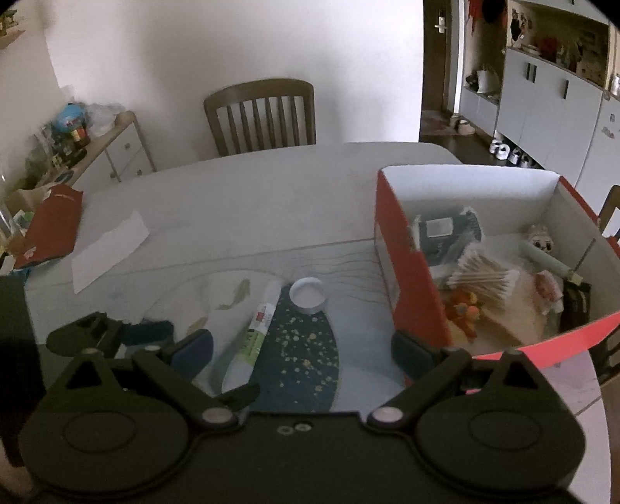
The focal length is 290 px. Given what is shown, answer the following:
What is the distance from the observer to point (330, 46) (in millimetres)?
921

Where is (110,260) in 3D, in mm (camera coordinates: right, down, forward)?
(-322, -6, 402)

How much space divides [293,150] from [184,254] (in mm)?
319

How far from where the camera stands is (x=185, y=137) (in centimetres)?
115.3

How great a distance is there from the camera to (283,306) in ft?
1.036

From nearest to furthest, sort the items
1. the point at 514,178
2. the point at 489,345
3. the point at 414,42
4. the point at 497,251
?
the point at 489,345 → the point at 514,178 → the point at 497,251 → the point at 414,42

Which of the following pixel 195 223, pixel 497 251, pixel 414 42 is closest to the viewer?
pixel 497 251

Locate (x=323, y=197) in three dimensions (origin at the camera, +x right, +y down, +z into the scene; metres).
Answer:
(0.031, -0.105, 0.442)

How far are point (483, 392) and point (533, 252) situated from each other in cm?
31.3

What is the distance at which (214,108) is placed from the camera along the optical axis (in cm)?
103.0

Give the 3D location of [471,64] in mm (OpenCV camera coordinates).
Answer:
(1689, -2014, 2011)

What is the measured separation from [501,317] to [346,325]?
16.4cm

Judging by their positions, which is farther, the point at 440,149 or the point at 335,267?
the point at 440,149

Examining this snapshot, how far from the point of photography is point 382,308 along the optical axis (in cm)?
30.1

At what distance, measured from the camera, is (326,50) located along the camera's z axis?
3.065 feet

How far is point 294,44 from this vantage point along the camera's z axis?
0.907 metres

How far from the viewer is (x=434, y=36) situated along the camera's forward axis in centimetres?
198.6

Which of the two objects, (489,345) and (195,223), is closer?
(489,345)

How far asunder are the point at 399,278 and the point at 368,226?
148mm

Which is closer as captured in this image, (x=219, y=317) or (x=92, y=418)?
(x=92, y=418)

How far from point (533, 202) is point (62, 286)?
76.6cm

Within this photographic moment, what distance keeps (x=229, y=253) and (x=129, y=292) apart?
158 mm

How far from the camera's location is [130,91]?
0.926 meters
